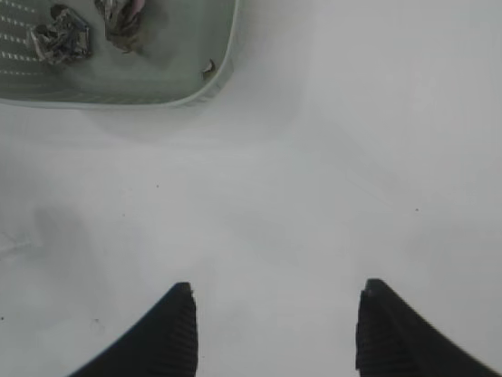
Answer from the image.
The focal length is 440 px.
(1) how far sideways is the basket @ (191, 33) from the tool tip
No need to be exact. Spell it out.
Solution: Left by five centimetres.
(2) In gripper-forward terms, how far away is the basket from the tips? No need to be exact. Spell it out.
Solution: Twenty-two centimetres.
